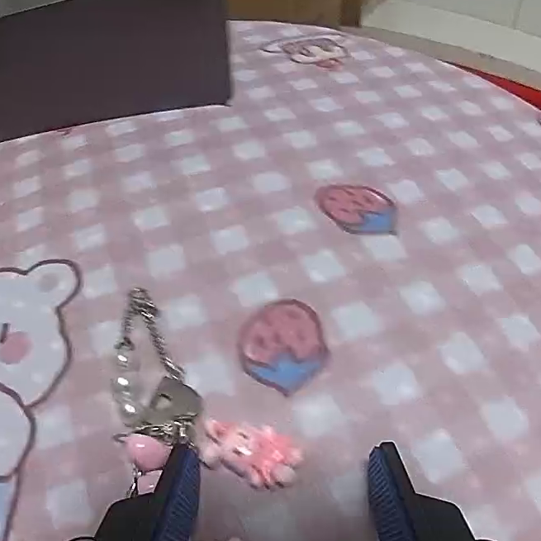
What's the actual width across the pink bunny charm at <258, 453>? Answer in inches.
Approx. 0.6 inches.
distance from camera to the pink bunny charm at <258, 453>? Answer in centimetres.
Approx. 13.2 centimetres.
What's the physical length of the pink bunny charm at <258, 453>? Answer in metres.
Approx. 0.027 metres.
